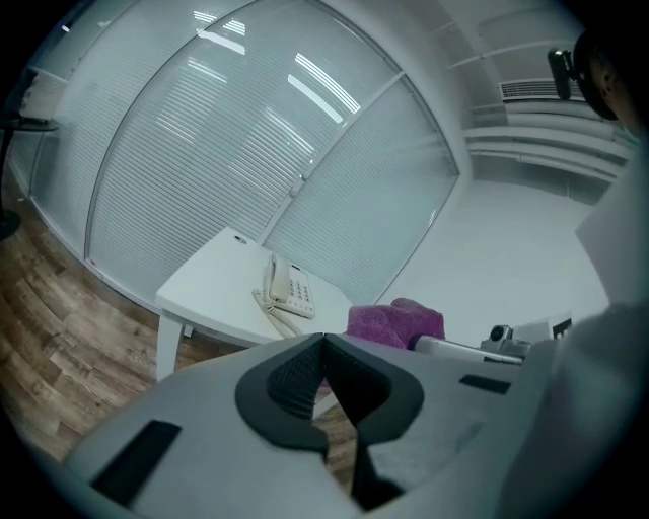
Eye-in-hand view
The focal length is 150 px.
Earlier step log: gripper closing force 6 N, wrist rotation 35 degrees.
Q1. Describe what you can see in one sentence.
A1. A dark gripper is in front of a white table with a corded telephone on it and a purple cloth nearby, in a room with wood-look flooring and large striped, frosted-looking panels.

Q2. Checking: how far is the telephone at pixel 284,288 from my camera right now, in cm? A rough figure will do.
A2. About 40 cm

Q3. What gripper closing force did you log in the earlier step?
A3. The logged gripper closing force was 6 N.

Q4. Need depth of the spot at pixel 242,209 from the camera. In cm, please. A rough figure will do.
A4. About 69 cm

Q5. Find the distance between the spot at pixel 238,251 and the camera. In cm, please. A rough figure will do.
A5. About 53 cm

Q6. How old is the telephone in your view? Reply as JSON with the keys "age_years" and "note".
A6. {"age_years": null, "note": "The telephone's age can't be told from the photo."}

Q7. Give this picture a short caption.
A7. Gripper facing a phone on a white table

